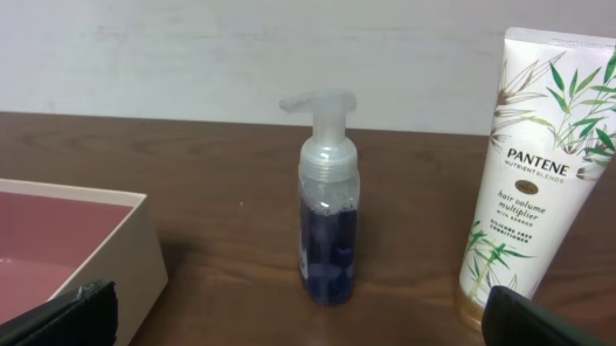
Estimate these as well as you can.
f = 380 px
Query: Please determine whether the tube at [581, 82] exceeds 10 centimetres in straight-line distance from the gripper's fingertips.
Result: Yes
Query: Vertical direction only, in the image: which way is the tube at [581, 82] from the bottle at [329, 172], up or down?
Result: Up
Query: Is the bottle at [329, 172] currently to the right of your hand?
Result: Yes
